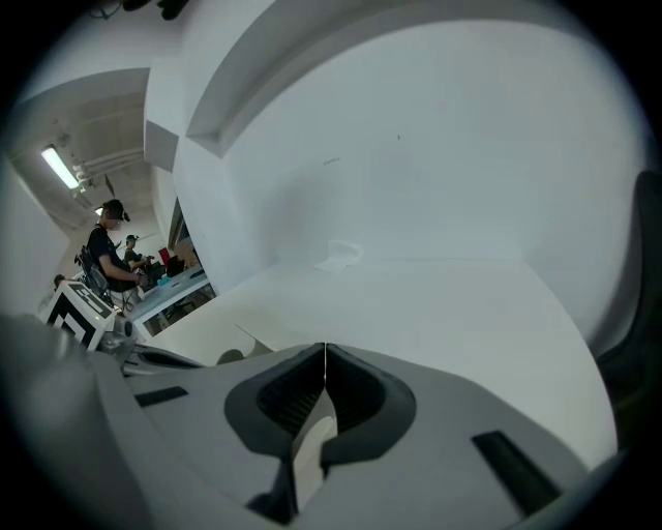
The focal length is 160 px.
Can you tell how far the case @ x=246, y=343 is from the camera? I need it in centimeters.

~23.9 centimeters

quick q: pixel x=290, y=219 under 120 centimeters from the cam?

yes

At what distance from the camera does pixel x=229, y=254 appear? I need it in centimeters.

~68.5 centimeters

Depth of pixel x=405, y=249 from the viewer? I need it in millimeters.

~367 millimeters

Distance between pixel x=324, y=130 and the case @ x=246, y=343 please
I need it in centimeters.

~51.3 centimeters

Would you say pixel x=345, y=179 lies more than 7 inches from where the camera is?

yes

